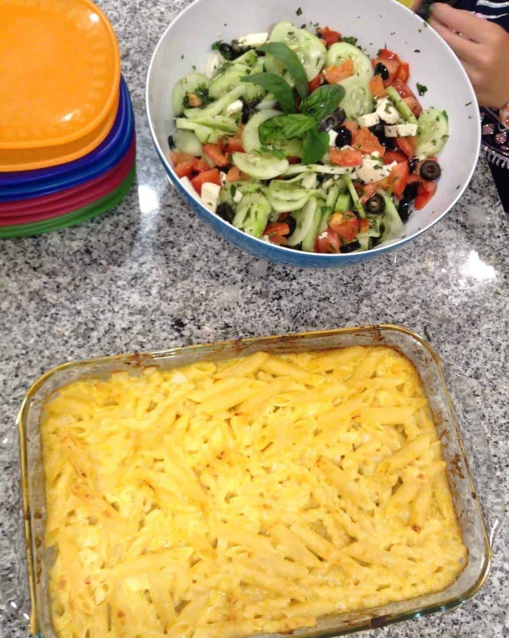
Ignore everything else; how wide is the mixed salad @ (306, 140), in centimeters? Somewhere near 22.7cm.
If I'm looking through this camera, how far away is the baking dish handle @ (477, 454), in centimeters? Depth: 73.6cm.
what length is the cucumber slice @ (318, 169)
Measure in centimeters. I'd say 5.4cm.
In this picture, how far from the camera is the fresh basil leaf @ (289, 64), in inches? Estimated at 28.3in.
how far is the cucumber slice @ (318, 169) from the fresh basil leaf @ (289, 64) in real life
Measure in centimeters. About 8.8cm.
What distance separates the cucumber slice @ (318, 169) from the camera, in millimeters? Looks like 719mm.
